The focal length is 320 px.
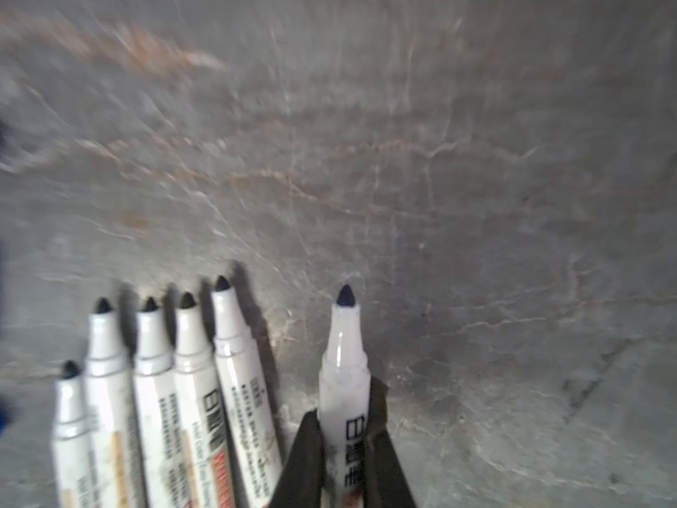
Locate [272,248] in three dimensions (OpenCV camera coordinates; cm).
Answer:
(-2.2, -0.2, 10.7)

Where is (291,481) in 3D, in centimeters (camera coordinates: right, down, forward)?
(-1.0, 4.5, 6.8)

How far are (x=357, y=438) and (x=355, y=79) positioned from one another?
0.094 meters

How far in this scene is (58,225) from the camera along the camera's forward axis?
109 mm

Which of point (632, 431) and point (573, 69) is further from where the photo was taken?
point (632, 431)

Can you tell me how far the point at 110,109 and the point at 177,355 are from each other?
0.077 m

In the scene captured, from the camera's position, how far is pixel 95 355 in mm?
107

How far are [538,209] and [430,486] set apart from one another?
0.339ft

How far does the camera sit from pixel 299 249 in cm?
10.7

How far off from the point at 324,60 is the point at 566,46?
7.1 cm

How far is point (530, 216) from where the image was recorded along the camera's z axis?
0.102 meters

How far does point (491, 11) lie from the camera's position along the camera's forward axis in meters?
0.091

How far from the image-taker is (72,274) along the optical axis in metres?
0.112

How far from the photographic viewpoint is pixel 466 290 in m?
0.108

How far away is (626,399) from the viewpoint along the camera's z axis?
0.372 ft

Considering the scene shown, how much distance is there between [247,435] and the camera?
109 mm

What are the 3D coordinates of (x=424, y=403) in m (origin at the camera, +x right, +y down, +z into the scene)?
(0.031, 0.051, 0.117)

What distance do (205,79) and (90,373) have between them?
9.8 cm

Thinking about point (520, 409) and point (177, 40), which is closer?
point (177, 40)

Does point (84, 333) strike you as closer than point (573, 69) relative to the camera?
No

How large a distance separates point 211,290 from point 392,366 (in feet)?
0.224
